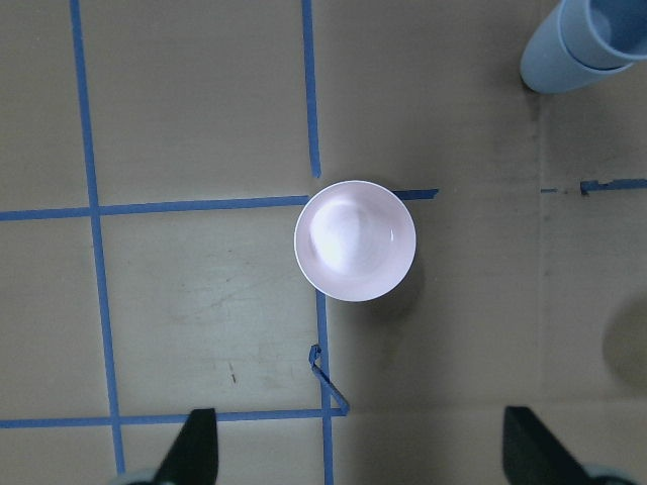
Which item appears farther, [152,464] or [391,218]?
[152,464]

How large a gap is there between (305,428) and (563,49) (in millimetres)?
451

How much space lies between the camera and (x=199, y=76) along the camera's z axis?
48.4 cm

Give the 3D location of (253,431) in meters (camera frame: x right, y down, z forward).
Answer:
(-0.084, 0.215, 0.528)

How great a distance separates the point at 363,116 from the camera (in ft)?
1.59

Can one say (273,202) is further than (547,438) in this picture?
Yes

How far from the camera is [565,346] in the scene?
51.0 centimetres

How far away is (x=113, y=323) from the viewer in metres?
0.52

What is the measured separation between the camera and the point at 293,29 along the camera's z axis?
477 mm

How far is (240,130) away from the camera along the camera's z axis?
0.49m

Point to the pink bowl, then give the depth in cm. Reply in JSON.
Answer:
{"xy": [354, 241], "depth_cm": 49.8}

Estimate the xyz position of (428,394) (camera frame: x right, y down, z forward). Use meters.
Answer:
(0.111, 0.170, 0.520)

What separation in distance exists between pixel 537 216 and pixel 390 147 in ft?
0.56

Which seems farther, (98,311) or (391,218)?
(98,311)

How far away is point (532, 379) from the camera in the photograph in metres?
0.52

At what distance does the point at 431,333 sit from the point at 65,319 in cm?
40.4

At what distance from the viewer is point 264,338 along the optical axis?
0.52 metres

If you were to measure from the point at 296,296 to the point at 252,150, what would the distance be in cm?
16.4
